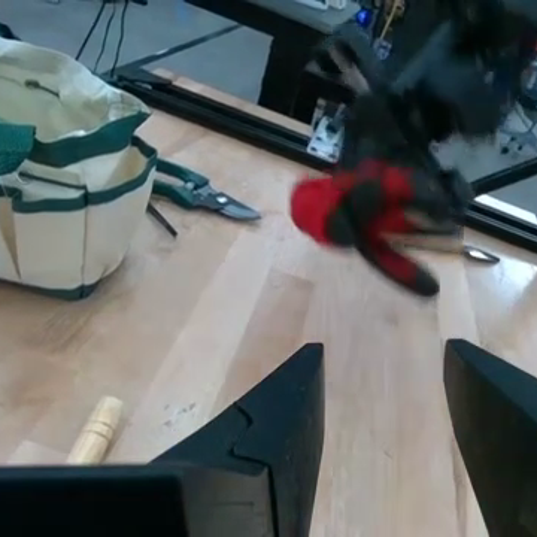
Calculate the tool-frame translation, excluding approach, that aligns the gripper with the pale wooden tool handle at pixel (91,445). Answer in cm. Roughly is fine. Move 15 cm to the left and 13 cm down.
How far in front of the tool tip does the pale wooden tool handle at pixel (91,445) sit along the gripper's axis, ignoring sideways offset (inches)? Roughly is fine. 5 in in the pointing direction.
